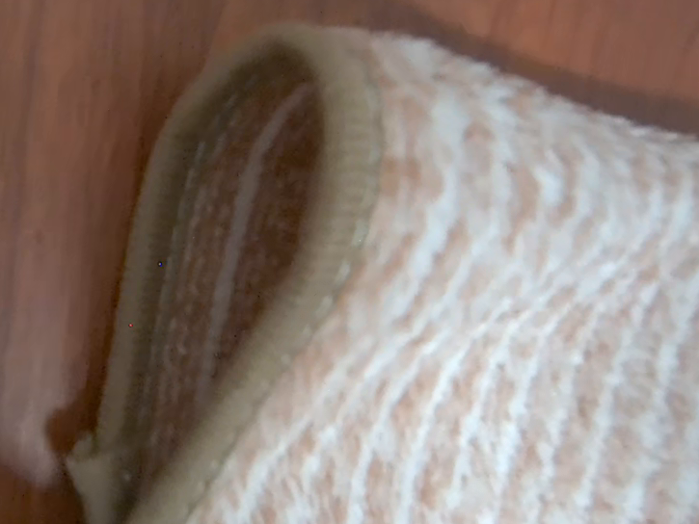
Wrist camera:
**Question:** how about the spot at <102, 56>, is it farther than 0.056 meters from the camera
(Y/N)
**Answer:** Y.

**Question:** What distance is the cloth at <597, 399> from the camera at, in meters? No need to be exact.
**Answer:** 0.13

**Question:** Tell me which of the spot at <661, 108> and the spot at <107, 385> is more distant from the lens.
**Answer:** spot at <661, 108>

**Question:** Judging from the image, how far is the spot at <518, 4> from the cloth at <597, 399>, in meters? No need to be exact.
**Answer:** 0.07

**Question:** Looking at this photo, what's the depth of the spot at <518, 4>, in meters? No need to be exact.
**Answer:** 0.14

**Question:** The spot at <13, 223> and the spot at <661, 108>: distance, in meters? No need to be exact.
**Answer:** 0.15

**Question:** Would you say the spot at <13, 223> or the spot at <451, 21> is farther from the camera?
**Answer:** spot at <451, 21>

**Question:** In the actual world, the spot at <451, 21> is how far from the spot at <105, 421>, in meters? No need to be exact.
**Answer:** 0.09

